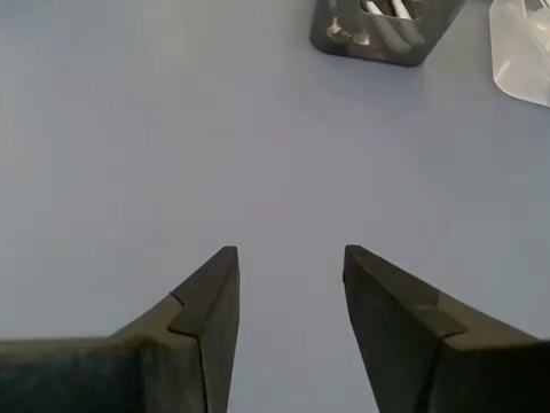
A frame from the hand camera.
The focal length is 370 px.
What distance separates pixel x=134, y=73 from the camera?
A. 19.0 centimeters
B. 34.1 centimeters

B

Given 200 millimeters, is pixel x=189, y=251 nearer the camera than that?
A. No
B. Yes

A

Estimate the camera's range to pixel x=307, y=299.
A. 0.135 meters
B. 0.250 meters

B

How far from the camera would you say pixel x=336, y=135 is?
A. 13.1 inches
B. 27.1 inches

A

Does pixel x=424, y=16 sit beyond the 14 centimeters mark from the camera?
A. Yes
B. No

A

